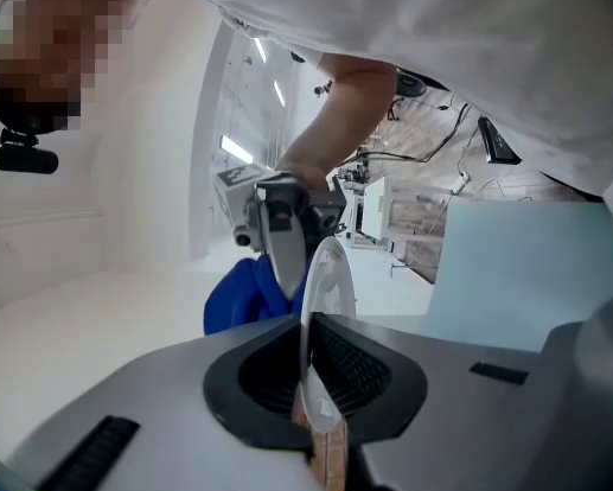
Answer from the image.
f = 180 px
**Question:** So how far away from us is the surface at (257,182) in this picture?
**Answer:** 18.4 centimetres

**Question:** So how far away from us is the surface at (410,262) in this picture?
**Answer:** 203.9 centimetres

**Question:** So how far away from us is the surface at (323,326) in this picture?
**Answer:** 9.6 centimetres

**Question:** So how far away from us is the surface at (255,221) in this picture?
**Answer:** 19.4 centimetres

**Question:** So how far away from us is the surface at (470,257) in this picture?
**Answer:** 53.2 centimetres

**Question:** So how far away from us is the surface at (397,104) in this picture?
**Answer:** 239.6 centimetres

